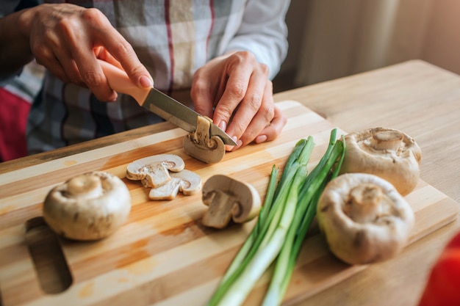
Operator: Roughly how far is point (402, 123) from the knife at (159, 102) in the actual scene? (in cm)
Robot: 31.6
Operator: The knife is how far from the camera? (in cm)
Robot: 79.1
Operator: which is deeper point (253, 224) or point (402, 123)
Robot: point (402, 123)
